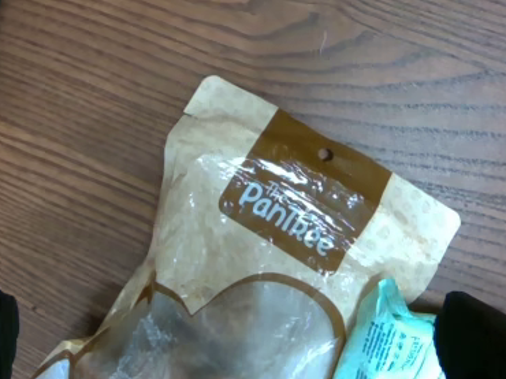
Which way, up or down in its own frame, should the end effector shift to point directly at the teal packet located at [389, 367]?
down
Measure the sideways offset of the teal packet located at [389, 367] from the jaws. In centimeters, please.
right 7.8
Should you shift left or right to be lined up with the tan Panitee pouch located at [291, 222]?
right
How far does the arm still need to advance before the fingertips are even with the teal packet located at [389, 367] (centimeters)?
7.0
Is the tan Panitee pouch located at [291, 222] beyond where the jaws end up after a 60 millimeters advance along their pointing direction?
Yep
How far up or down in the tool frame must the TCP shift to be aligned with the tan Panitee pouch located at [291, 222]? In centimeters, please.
down 5.7
